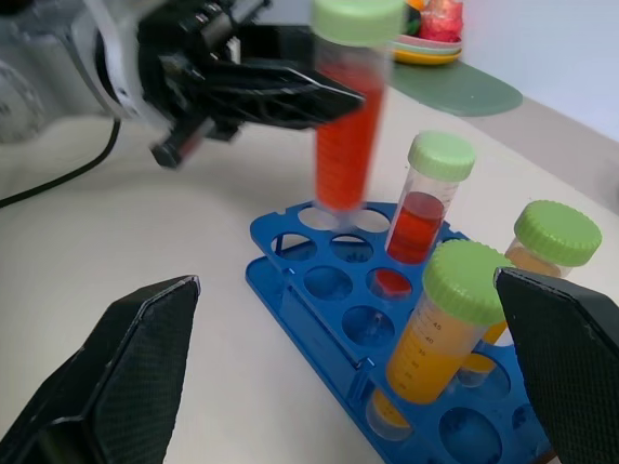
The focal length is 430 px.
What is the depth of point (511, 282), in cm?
9.4
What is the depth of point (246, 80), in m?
0.17
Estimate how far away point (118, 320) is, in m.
0.07
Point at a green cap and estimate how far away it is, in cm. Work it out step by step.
Location: (551, 229)
Edges: (523, 211), (592, 255)
Apparent size = √((592 - 523)² + (255 - 211)²) = 82 px
True size ≈ 3.4 cm
Depth = focal length · true size / apparent size = 430 · 3.4 / 82 = 17.8 cm
